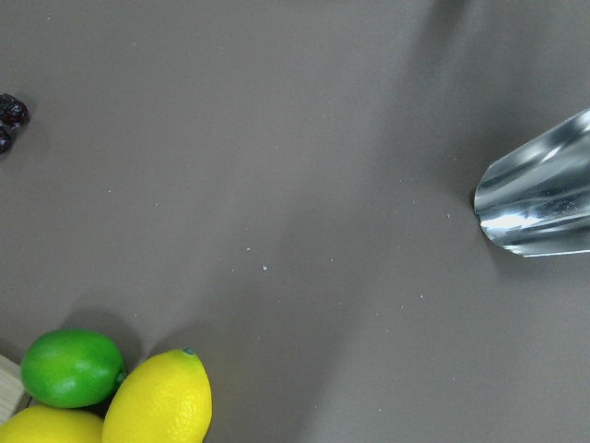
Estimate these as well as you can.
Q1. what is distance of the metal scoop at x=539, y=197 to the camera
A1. Approx. 0.296 m.

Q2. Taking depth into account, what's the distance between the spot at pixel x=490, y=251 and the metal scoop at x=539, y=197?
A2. Approx. 0.049 m.

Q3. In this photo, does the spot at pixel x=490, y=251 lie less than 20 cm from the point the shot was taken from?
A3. Nope.

